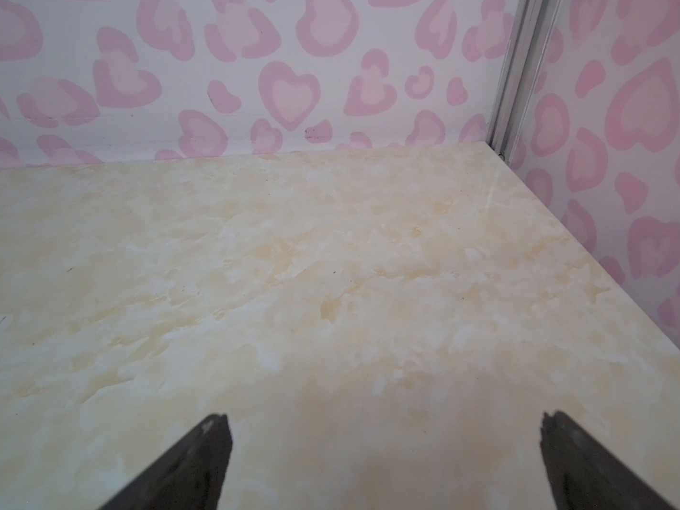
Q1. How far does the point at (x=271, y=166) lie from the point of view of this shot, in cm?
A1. 39.6 centimeters

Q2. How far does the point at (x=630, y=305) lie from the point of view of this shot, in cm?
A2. 22.6 centimeters

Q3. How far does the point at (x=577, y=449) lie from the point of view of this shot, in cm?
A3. 7.1 centimeters

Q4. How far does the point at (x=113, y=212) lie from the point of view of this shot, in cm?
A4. 34.2 centimeters

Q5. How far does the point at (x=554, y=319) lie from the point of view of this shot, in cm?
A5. 22.4 centimeters

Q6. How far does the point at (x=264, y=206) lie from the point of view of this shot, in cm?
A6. 34.0 centimeters

